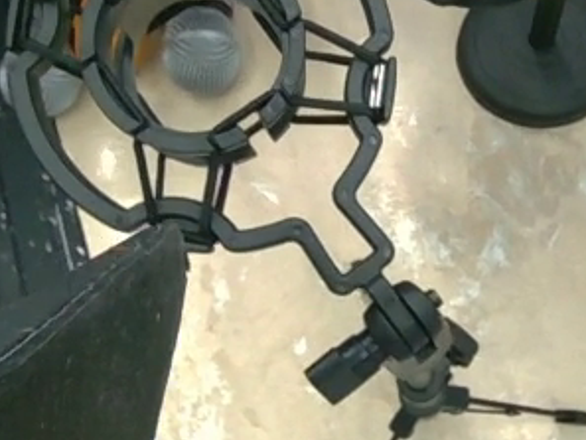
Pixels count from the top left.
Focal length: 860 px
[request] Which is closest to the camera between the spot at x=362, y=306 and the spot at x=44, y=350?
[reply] The spot at x=44, y=350.
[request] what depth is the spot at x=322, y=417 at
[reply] 0.517 m.
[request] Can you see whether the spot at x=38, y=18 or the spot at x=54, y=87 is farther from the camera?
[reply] The spot at x=54, y=87.
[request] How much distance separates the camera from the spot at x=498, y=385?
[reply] 0.504 m.
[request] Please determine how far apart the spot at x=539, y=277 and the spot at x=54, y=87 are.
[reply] 0.332 m.
